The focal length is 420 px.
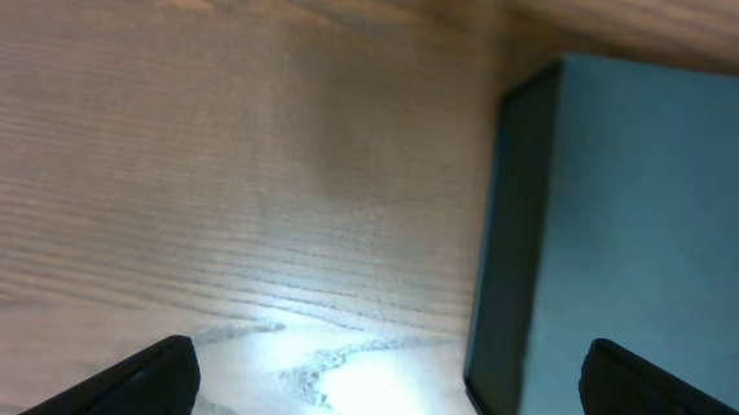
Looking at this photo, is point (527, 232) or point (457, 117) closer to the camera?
point (527, 232)

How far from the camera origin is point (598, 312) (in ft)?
0.586

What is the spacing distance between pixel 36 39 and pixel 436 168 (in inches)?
9.53

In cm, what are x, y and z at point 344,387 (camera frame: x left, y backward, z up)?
(1.5, -26.0, -11.2)

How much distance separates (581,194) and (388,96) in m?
0.127

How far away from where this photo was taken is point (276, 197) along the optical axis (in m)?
0.254

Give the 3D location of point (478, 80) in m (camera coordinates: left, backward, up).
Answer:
(-0.067, -0.256, 0.078)

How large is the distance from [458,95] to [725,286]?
16.6 centimetres

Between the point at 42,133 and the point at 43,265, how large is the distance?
77mm

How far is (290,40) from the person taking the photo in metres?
0.251

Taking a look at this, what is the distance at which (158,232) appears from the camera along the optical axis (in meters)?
0.252

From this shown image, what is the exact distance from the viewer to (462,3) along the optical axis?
9.99 inches

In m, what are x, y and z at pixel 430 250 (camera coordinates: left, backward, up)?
(-0.038, -0.259, -0.026)

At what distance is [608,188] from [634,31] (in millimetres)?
146

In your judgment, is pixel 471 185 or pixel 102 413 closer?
pixel 102 413

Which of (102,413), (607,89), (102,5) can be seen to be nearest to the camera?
(102,413)

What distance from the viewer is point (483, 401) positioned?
224mm

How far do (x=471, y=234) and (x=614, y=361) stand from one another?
0.182m

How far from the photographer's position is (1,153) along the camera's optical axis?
24.7cm

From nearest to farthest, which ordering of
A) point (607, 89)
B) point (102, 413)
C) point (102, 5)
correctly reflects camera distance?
point (102, 413) → point (607, 89) → point (102, 5)

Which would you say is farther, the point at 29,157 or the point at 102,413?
the point at 29,157

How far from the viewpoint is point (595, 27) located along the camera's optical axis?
257 millimetres

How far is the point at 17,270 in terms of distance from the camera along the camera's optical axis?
0.820 feet
